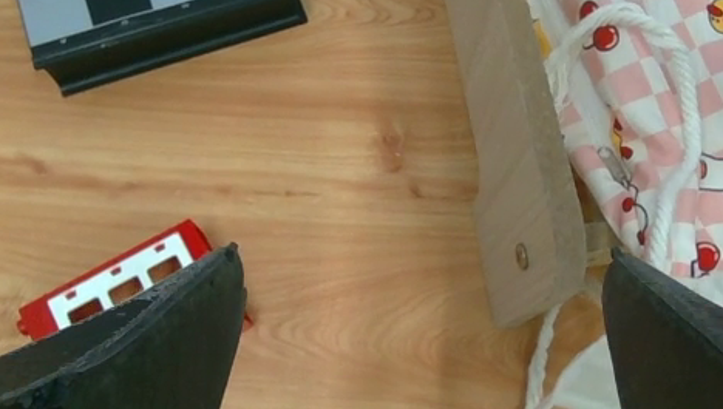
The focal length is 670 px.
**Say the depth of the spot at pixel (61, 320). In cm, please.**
35.6 cm

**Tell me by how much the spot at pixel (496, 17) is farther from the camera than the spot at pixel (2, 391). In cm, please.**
20.6 cm

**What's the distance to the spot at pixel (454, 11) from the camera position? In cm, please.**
36.2 cm

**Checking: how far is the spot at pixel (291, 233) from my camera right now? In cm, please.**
40.1 cm

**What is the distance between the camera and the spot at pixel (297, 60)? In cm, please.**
43.4 cm

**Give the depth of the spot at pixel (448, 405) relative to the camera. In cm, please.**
37.2 cm

